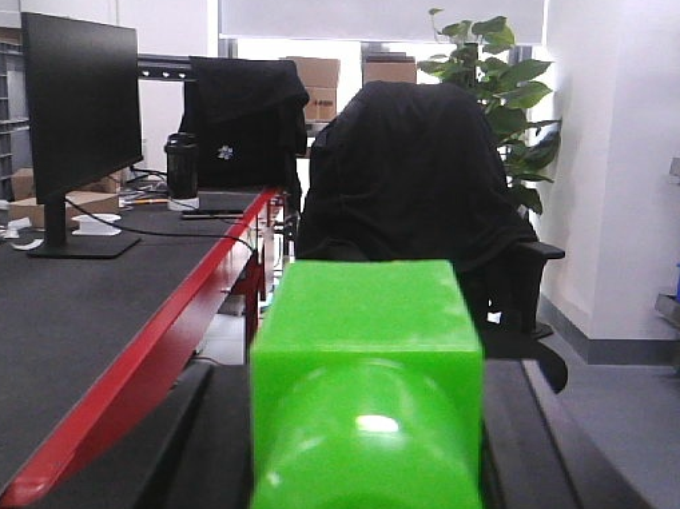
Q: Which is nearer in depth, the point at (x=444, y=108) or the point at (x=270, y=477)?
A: point at (x=270, y=477)
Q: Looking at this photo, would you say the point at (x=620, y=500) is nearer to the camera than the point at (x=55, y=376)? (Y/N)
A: Y
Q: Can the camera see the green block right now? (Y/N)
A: Y
